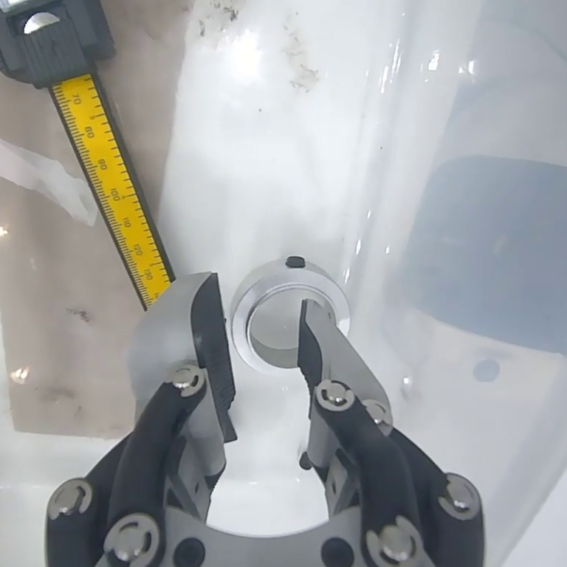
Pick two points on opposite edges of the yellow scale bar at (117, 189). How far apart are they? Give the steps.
True span ≈ 1.4 cm
Endpoints: (96, 198), (135, 183)
Span in pixels = sqrt((135 - 96)^2 + (198 - 183)^2) = 42 px
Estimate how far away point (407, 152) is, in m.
0.133
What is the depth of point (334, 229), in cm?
14.2
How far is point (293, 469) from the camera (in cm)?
19.5
